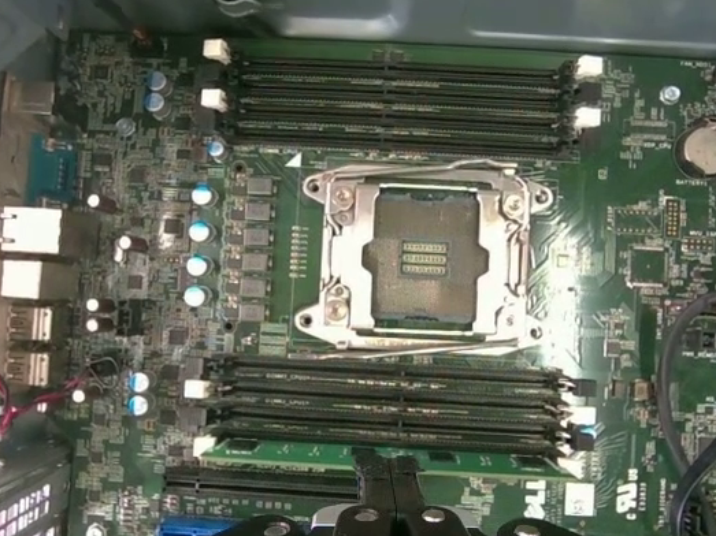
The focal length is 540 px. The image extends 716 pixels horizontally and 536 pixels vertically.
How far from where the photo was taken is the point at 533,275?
0.22 m

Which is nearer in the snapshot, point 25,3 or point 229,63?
point 25,3

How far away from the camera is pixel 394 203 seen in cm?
22.4

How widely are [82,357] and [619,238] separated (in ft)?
0.76

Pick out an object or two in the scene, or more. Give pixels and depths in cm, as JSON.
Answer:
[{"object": "ram", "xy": [322, 454], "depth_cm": 20.4}, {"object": "motherboard", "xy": [635, 339], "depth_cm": 22.0}]

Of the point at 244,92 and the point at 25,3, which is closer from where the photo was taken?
the point at 25,3

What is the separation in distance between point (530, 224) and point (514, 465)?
0.315 feet

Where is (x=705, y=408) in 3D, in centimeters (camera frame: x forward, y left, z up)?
(21.8, -14.3, -5.8)

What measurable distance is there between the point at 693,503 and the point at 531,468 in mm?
71

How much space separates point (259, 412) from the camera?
221mm

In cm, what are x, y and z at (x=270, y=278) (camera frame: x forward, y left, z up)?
(22.6, 3.7, -0.4)

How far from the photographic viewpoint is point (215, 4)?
0.21 meters

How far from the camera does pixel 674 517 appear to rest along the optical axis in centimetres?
20.3

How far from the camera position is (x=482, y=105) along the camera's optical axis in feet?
0.74

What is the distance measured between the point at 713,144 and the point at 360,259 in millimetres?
153

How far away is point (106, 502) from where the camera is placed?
22.4cm

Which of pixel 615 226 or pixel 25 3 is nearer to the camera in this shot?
pixel 25 3

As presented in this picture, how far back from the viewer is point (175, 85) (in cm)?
23.3
